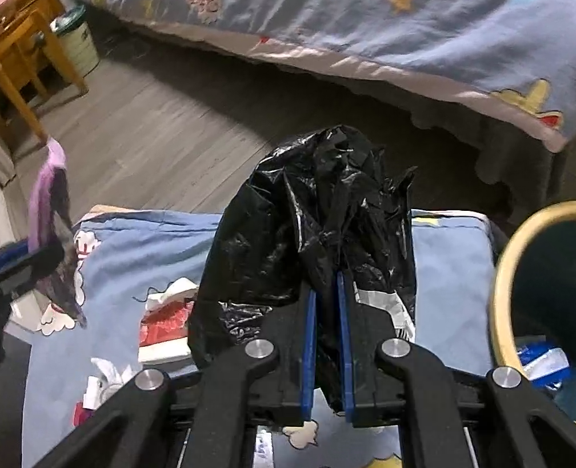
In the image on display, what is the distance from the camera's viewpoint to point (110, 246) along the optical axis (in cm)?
39.9

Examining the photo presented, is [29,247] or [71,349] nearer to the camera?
[29,247]

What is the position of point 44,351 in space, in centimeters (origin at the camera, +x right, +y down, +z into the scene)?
(-30.9, 15.5, 34.9)

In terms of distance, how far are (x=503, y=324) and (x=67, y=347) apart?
46.3 cm

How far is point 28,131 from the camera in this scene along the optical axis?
1.109 meters

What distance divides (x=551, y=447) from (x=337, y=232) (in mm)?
92

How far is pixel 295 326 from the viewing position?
9.3cm

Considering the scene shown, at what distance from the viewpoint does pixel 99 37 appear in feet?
4.556

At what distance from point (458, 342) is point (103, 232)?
0.434 meters

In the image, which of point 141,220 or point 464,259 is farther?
point 141,220

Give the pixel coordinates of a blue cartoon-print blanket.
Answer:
(446,280)

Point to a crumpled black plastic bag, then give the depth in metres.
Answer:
[314, 223], 0.123 metres

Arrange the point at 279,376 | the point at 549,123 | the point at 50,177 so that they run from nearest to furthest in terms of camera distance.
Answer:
the point at 279,376, the point at 50,177, the point at 549,123

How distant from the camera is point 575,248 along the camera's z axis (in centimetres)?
32.0

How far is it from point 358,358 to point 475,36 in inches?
14.92

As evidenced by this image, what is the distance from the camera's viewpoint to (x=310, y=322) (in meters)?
0.094

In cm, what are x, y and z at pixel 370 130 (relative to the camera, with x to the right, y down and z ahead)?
(18.4, -23.4, 75.5)

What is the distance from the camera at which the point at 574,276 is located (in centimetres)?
35.0

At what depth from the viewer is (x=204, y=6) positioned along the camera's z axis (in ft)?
2.290
